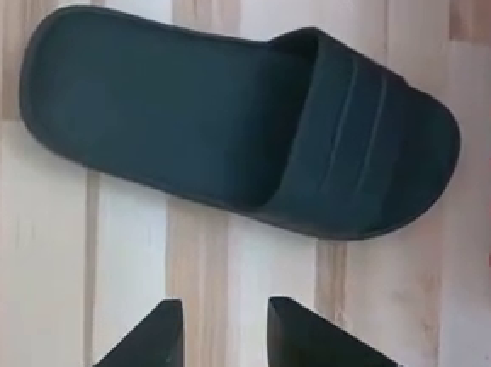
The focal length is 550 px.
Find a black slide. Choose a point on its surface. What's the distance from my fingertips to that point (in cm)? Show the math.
Where the fingertips would meet: pixel (227, 317), depth: about 10.9 cm
Black slide: pixel (272, 128), depth: about 27.3 cm
Ahead = object depth - fingertip depth = 27.3 - 10.9 = 16.4 cm
Right of the fingertips: about 3.8 cm
Down from the fingertips: about -6.5 cm
Distance = sqrt(ahead^2 + right^2 + down^2) = sqrt(16.4^2 + 3.8^2 + (-6.5)^2) = 18.0 cm
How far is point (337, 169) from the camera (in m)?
0.261
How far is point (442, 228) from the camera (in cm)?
34.5
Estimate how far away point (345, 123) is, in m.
0.259
